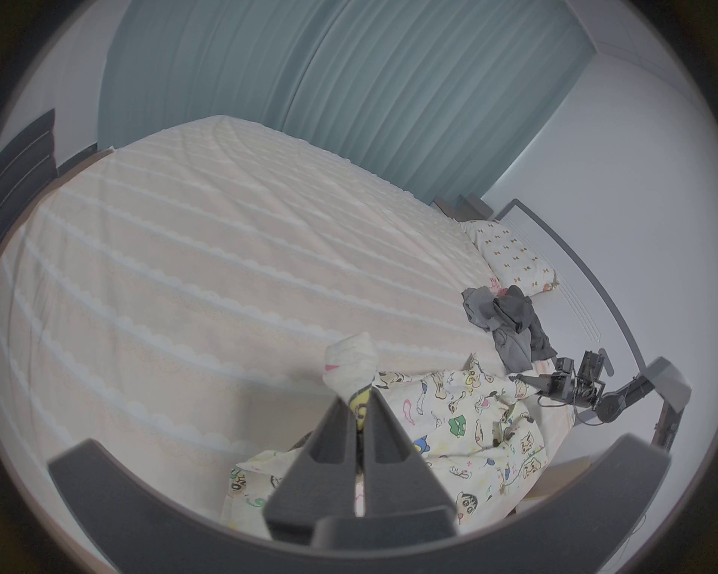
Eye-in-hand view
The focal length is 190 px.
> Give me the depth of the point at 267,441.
152 millimetres
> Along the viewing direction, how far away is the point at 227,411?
152 millimetres
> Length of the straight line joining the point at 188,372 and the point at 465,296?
657 millimetres
